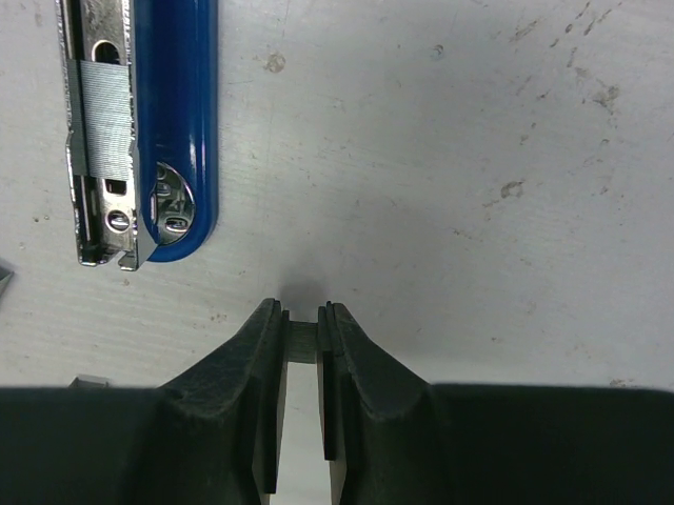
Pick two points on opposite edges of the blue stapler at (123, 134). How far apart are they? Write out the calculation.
Actual size ~ 3.8 cm
Edges: (67, 135), (216, 134)
Size in pixels = sqrt((216 - 67)**2 + (135 - 134)**2) = 149 px
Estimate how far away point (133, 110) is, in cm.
10.1
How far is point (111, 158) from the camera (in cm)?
10.8
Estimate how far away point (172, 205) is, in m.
0.134
